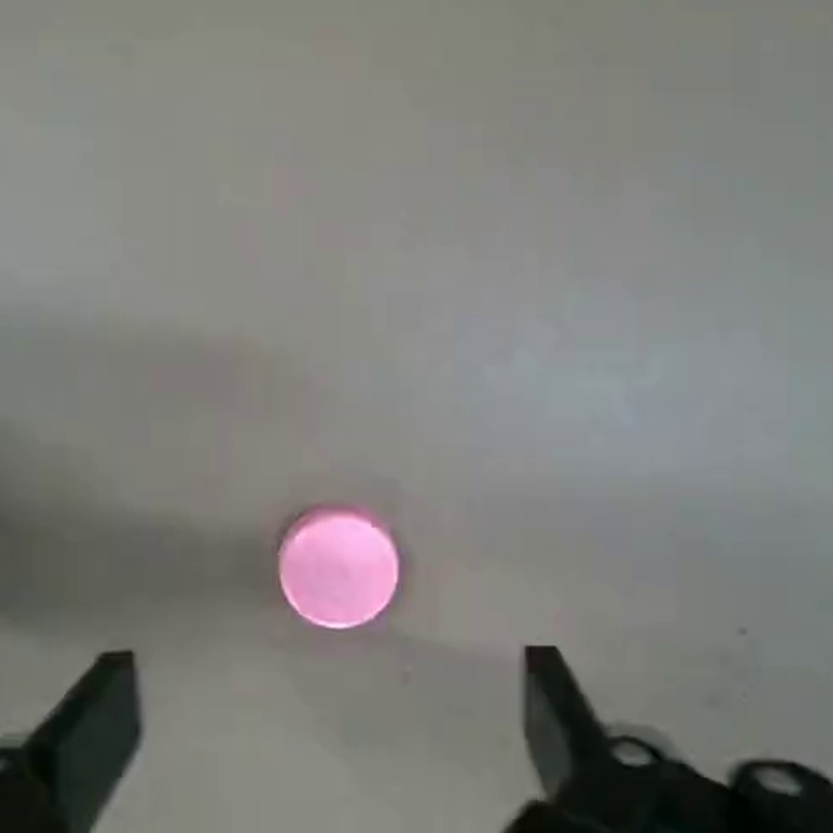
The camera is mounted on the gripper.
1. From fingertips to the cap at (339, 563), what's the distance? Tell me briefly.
Around 7.4 centimetres, I'd say.
